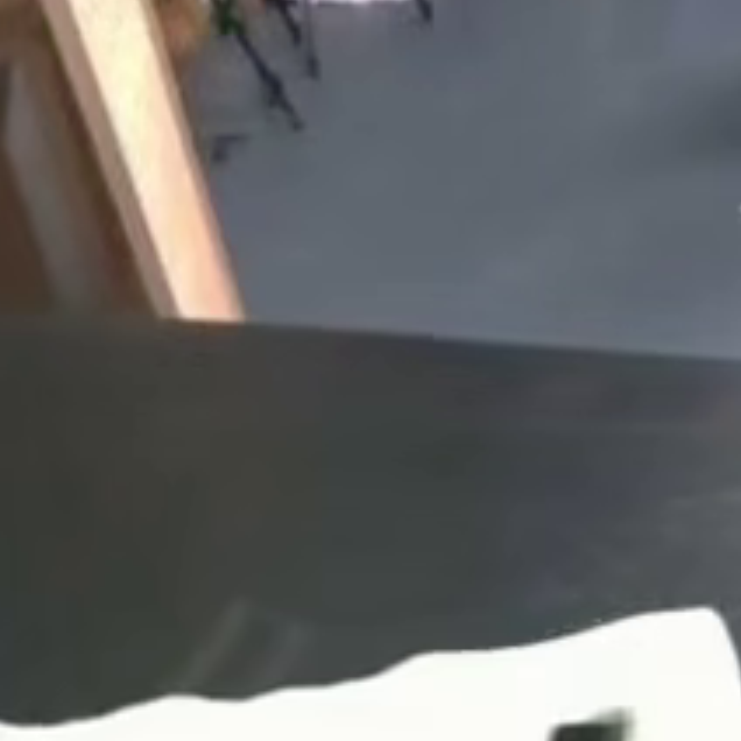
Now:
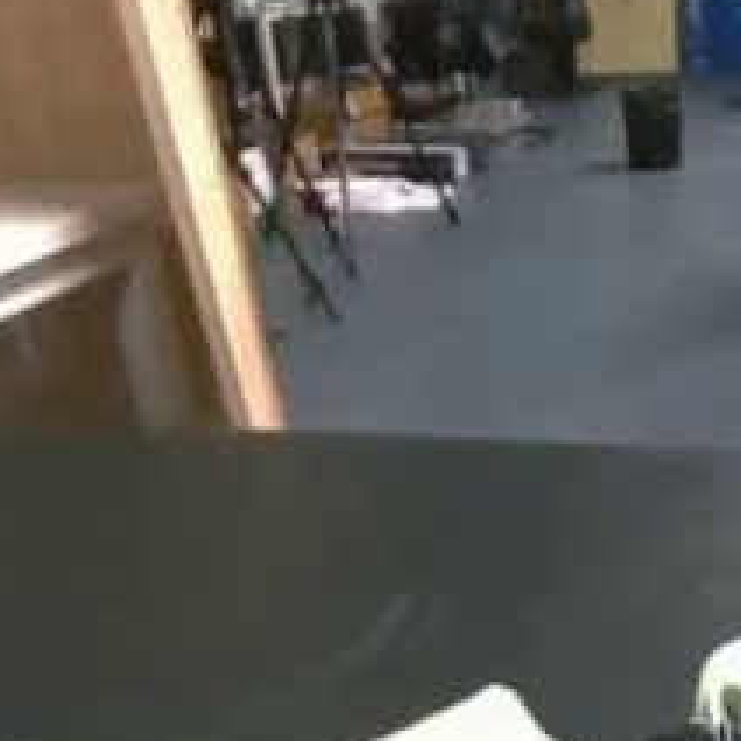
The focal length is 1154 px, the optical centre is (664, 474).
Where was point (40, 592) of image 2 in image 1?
out of view
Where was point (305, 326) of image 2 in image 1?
[265, 132]
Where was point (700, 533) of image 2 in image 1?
[689, 510]
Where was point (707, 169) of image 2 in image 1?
out of view
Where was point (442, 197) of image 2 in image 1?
out of view
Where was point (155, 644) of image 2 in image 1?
out of view
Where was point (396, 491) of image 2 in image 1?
[249, 422]
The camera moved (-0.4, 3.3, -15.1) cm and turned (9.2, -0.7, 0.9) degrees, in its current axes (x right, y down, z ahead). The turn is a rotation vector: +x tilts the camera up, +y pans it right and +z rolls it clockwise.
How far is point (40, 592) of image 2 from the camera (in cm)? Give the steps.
Same point in image 1: out of view, so can't triangulate
Estimated depth ≈ 42.4 cm
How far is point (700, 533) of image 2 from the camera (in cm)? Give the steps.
Same point in image 1: (689, 510)
Lens distortion: small
With the camera's turn undone = (689, 510) rotated by (-9.2, 0.7, -0.9) degrees = (706, 698)
Parallax in y = 698 − 533 = 165 px
Pixels from centre = 698 − 474 = 224 px
Depth = (focal length × move down − pixels from centre × move ahead) ÷ parallax = (1154 × 3.3 − 224 × (-15.1)) ÷ 165 = (3808.2 − (-3382.4)) ÷ 165 = 7190.6 ÷ 165 = 43.6 cm
